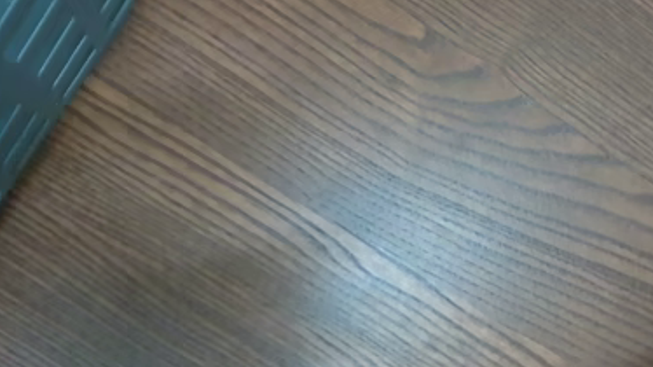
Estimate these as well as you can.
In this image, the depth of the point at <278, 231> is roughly 303 millimetres.
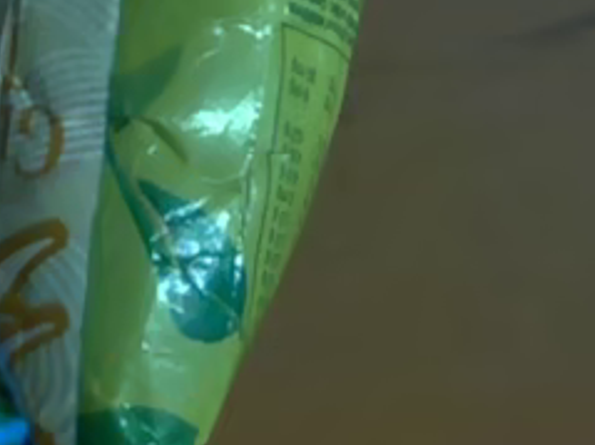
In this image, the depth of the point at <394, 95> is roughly 222 millimetres.
